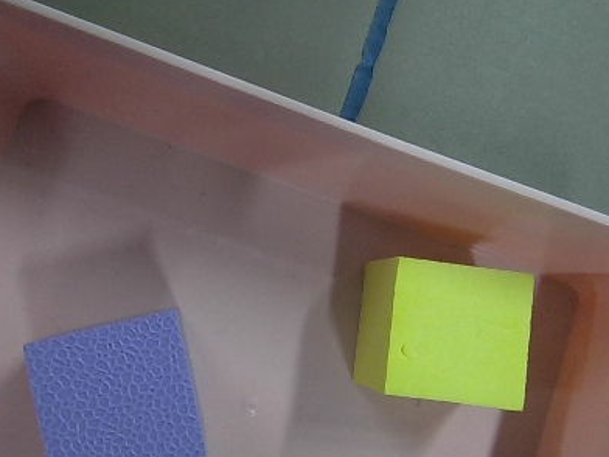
1. How far does the camera sit from the surface at 602,179 in inches?
15.7
2. How far does the camera sit from the surface at 395,198 in inches?
13.2
3. How far does the camera sit from the surface at 570,350 in inches?
14.9
4. How far does the camera sit from the surface at 560,380 in inches?
14.8
5. How far does the camera sit from the surface at 344,47 in inches?
15.0
6. How far does the camera sit from the surface at 128,209 in inches?
13.9
7. How far away does the surface at 8,362 sit from the point where this was shot in inches?
13.3
